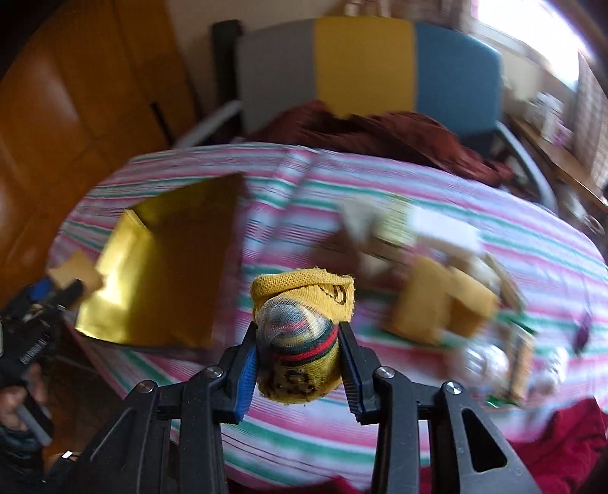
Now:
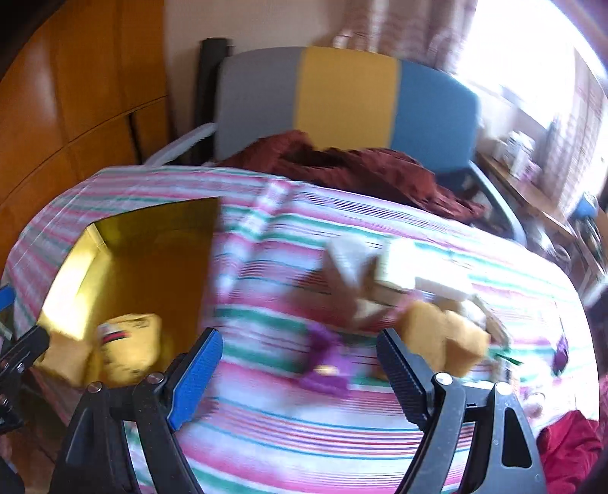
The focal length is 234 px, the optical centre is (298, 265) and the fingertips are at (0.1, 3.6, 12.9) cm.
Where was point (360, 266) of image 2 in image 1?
[365, 224]
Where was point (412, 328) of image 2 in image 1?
[417, 286]
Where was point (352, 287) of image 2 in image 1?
[359, 245]
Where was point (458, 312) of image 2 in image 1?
[465, 271]
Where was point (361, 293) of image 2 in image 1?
[368, 251]
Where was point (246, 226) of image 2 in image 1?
[271, 195]
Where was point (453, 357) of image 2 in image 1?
[458, 317]
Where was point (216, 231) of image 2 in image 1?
[242, 203]
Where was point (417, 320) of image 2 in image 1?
[420, 277]
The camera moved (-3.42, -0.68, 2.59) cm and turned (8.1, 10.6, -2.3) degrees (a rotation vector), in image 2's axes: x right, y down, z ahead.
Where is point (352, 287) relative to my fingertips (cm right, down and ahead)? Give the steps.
Match in image 1: (359, 245)
Lens distortion: small
With the camera's turn undone = (359, 245) rotated by (-8.1, -10.6, 2.3) degrees = (314, 280)
Shift in x = 314 - 352 = -38 px
Pixels from centre = 314 - 298 = 16 px
Depth = (focal length × move right - pixels from centre × move ahead) / shift = (234 × (-3.42) - 16 × 2.59) / (-38) = (-800.28 - 41.44) / (-38) = -841.72 / (-38) = 22.2 cm
Right of the camera = (x - centre x) × depth / focal length = (352 - 298) × 22.2 / 234 = 5.1 cm
Down from the camera = (y - centre y) × depth / focal length = (287 - 265) × 22.2 / 234 = 2.1 cm
Offset = (right, down, depth) - fingertips = (5.1, 2.1, 22.2) - (0.1, 3.6, 12.9) = (5.0, -1.5, 9.3) cm
Is that point where the fingertips would close? no
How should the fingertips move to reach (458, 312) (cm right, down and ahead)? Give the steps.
Match in image 1: (465, 271)
Lens distortion: significant, but it mostly cancels in the depth
With the camera's turn undone = (465, 271) rotated by (-8.1, -10.6, 2.3) degrees = (408, 307)
Shift in x = 408 - 458 = -50 px
Pixels from centre = 408 - 298 = 110 px
Depth = (focal length × move right - pixels from centre × move ahead) / shift = (234 × (-3.42) - 110 × 2.59) / (-50) = (-800.28 - 284.9) / (-50) = -1085.18 / (-50) = 21.7 cm
Right of the camera ≈ 18.2 cm
Down from the camera ≈ 5.4 cm
Offset = (right, down, depth) - fingertips = (18.2, 5.4, 21.7) - (0.1, 3.6, 12.9) = (18.1, 1.8, 8.8) cm
Is that point where the fingertips would close? no
